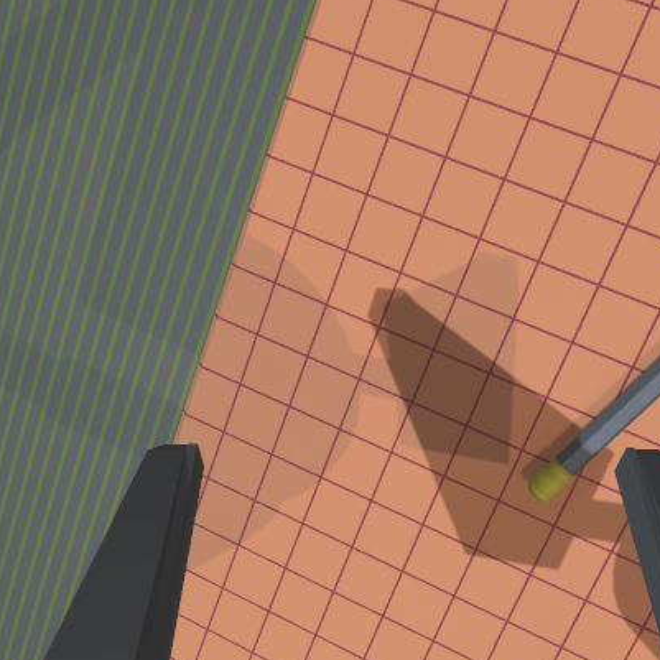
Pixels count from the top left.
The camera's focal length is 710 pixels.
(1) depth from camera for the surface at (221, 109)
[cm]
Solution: ~116 centimetres
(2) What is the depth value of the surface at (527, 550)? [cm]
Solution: ~20 centimetres
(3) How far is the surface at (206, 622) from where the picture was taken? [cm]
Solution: ~23 centimetres
